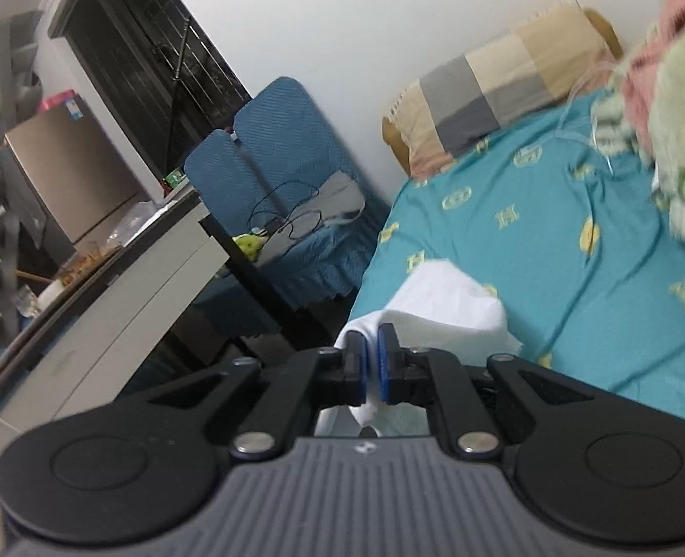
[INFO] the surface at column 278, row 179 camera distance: 153 centimetres
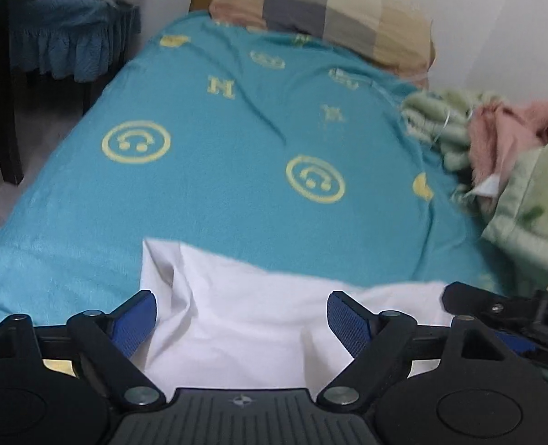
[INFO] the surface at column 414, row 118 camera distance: 72 centimetres
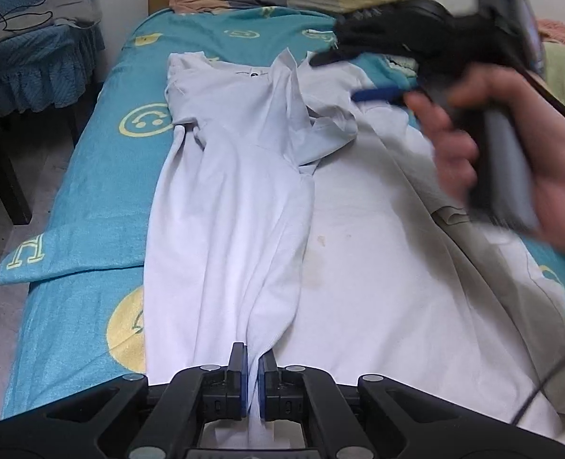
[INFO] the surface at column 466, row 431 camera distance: 6 centimetres
